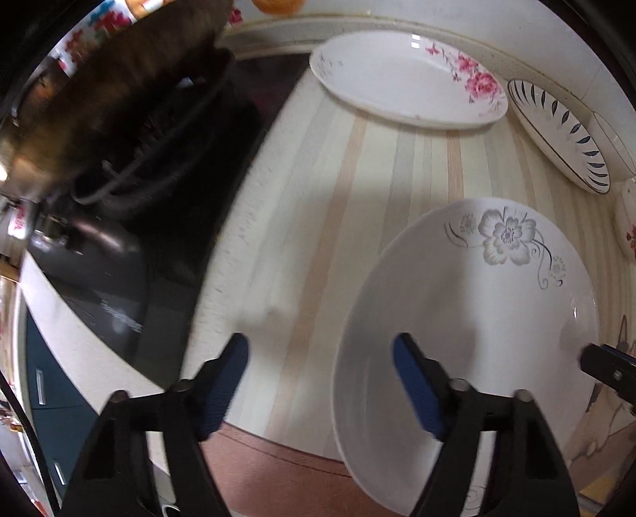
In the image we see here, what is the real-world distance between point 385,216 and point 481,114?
0.573 ft

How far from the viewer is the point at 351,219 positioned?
0.153 meters

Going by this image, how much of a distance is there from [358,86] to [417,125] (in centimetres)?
8.4

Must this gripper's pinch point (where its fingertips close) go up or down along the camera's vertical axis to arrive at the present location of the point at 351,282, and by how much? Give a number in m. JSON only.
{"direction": "up", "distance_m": 0.027}

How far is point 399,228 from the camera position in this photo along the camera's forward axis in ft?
0.484

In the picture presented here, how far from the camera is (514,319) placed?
120mm

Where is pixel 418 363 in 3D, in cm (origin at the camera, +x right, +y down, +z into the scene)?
(3.6, 3.4, 7.8)

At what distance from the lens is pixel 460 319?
12.6 cm

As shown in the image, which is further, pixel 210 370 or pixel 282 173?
pixel 282 173

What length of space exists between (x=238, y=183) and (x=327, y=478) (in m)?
0.213

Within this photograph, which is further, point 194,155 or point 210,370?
point 194,155

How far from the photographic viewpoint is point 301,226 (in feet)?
0.512

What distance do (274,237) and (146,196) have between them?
14.6 cm

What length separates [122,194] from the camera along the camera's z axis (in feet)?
0.573

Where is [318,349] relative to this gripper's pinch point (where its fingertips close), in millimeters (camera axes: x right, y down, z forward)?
(0, 10, 2)

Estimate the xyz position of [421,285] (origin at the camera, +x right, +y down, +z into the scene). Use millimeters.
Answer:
(56, 9, 124)

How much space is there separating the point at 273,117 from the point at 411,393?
0.769ft

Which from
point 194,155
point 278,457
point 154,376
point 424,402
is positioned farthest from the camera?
point 194,155

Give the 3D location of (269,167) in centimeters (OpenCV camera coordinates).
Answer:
(-3.8, -7.9, 17.5)

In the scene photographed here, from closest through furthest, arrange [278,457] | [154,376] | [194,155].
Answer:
1. [278,457]
2. [154,376]
3. [194,155]

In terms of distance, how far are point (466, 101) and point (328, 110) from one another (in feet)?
0.507

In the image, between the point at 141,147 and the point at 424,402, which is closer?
the point at 424,402

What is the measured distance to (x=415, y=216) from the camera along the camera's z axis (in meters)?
0.149

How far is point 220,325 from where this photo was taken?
144 mm

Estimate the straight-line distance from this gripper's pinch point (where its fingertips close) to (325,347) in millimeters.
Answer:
10

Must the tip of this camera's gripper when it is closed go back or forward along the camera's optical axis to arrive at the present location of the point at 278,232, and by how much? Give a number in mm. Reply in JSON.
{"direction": "forward", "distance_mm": 26}

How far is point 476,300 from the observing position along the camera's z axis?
0.419ft
